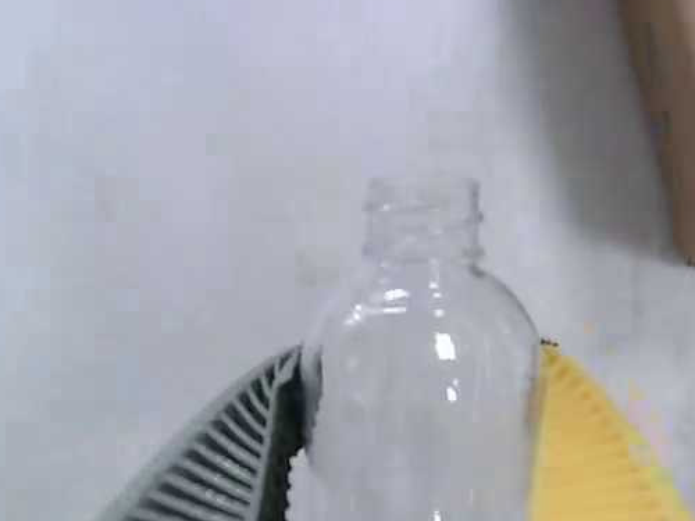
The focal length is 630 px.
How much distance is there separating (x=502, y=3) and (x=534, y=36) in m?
0.015

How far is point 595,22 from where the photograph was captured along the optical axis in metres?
0.194

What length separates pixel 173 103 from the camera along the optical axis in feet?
0.764

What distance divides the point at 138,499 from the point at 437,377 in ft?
0.162

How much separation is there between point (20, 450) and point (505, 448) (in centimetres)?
20.4

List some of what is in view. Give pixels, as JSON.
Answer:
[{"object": "clear bottle", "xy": [417, 420]}]

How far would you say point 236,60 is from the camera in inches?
8.94

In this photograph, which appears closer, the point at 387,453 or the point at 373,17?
the point at 387,453

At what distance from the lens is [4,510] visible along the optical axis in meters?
0.241

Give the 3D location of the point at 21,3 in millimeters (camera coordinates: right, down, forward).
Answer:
(-126, -100, 253)

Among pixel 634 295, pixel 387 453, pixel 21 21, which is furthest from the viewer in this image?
pixel 21 21

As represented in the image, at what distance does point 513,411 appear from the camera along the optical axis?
10.8 centimetres

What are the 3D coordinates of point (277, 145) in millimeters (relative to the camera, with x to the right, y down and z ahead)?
(-24, -40, 221)

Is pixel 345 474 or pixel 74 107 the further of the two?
pixel 74 107

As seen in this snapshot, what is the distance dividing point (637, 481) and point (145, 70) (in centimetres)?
21.4

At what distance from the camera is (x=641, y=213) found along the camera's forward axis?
0.189 meters

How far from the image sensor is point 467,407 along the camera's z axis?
4.18 inches

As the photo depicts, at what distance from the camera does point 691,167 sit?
0.537 ft
